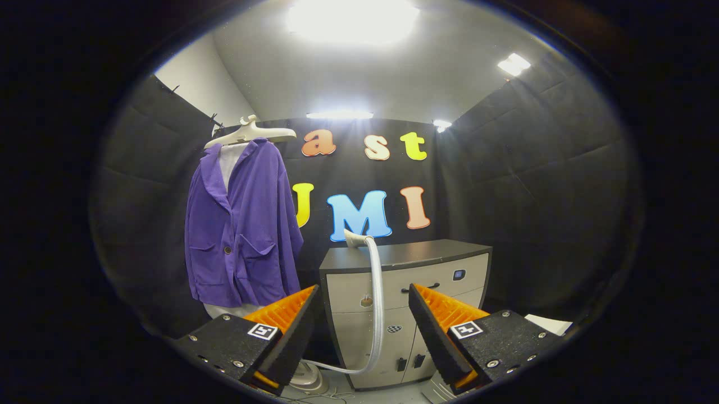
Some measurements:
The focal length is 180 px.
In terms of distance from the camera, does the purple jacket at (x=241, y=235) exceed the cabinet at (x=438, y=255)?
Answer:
no
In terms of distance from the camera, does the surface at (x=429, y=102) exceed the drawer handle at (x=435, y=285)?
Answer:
yes
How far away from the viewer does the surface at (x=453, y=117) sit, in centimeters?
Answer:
~270.6 centimeters
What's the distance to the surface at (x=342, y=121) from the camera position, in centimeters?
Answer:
~121.0 centimeters
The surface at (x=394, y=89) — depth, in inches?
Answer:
~83.5 inches
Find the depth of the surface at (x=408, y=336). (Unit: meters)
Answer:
~0.407 meters
